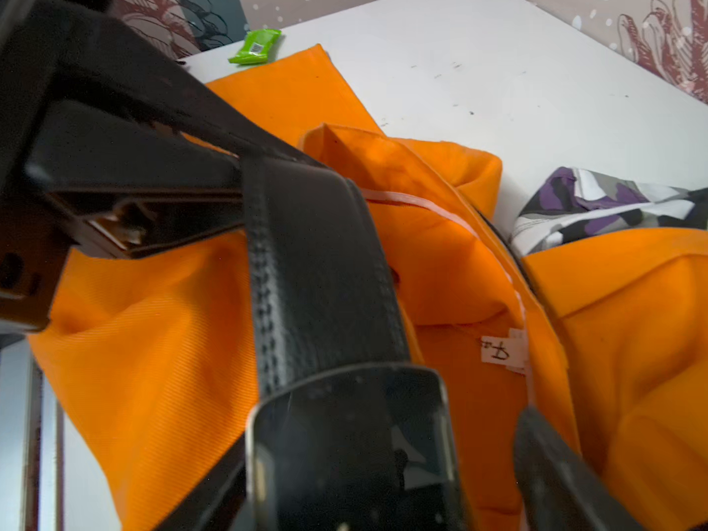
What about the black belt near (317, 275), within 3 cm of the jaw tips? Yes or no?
no
